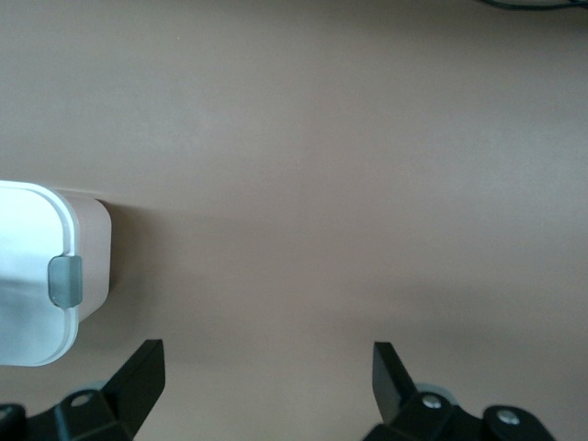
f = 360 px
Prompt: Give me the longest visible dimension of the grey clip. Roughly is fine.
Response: Approximately 7 centimetres

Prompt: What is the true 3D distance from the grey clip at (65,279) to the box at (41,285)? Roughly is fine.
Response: Approximately 4 centimetres

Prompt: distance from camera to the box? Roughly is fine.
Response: Approximately 45 centimetres

